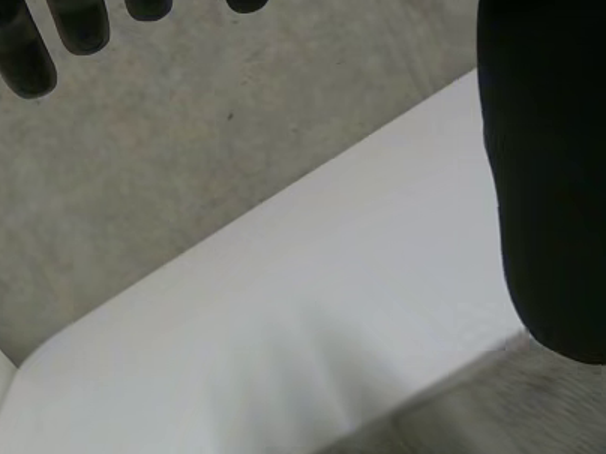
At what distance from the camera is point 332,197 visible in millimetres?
572

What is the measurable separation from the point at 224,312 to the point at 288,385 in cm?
14.1

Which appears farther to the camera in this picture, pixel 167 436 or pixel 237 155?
pixel 237 155

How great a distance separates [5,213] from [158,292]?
0.187 m

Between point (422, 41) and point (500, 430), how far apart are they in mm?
501

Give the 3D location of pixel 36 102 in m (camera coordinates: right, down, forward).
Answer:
(-0.269, -0.126, 0.580)

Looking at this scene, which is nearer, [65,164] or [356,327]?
[356,327]

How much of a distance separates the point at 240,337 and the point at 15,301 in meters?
0.340

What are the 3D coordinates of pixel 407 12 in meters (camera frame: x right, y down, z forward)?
(0.111, -0.231, 0.643)

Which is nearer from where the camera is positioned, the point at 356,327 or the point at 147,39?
the point at 356,327

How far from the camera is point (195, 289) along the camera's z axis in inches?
21.69

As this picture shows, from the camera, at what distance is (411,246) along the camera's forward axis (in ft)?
1.366

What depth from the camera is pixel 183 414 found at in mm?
388

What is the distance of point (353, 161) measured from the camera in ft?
2.062

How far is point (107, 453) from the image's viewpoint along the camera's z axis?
397mm

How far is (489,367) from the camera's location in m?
0.281

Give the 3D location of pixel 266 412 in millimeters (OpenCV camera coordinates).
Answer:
(-22, 109, 343)

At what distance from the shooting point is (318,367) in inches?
13.92

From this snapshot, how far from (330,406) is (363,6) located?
0.457 m

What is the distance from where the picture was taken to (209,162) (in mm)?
639

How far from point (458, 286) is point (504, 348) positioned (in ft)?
0.218
